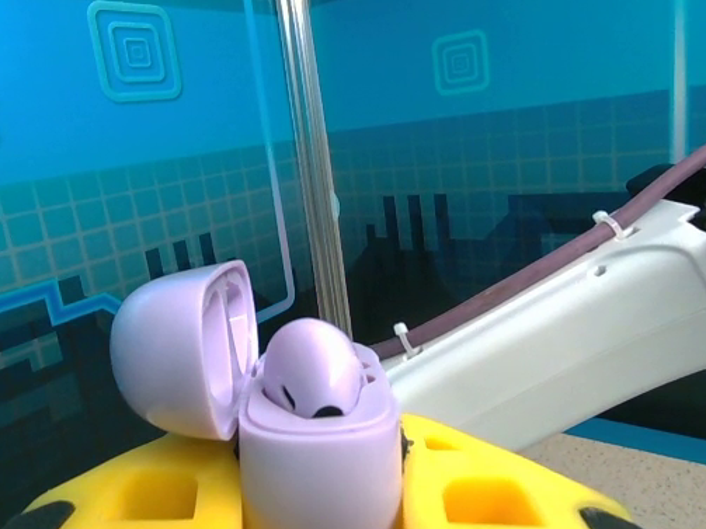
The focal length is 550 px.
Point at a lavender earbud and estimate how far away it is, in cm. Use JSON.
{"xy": [315, 380], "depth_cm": 6.4}
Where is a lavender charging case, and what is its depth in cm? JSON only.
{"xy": [317, 473], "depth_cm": 5.9}
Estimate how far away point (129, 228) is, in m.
0.663
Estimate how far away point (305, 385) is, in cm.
6.4
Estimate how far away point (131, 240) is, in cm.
66.5
